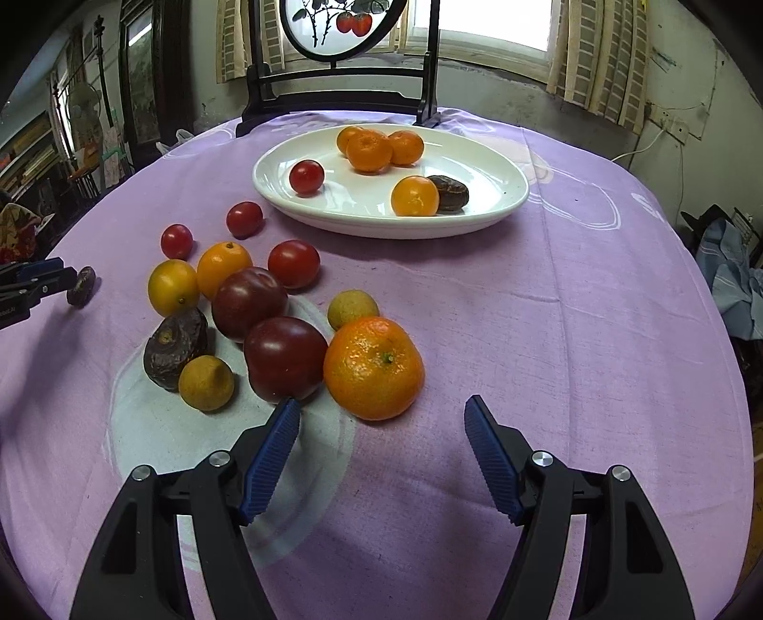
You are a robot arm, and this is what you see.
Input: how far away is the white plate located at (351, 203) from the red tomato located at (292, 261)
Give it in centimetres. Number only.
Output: 9.7
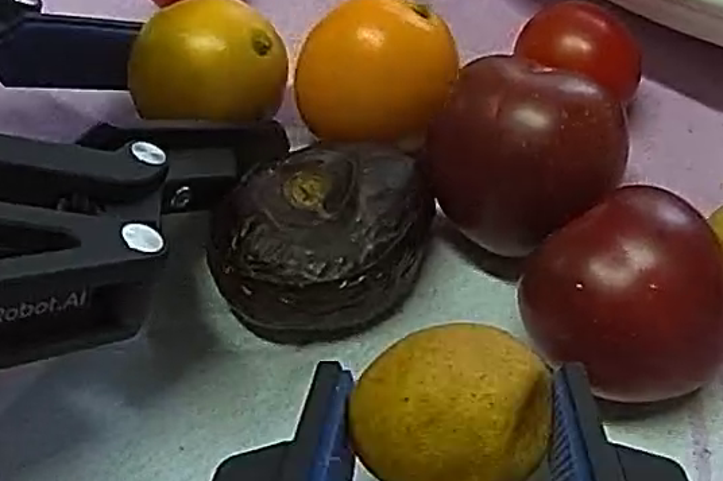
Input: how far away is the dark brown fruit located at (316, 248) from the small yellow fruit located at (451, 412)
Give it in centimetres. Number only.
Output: 5.8
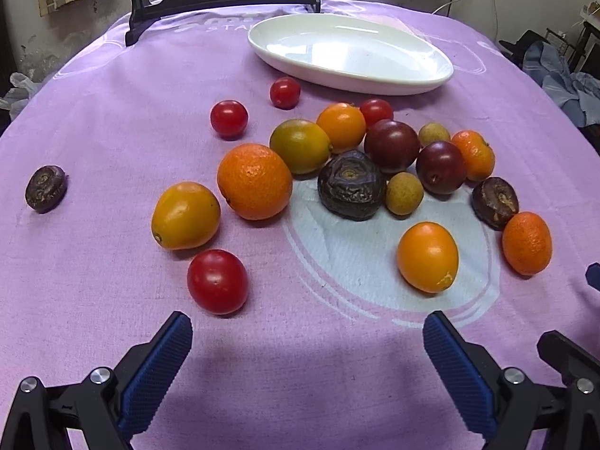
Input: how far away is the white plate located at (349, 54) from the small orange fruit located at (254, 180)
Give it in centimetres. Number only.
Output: 27.8
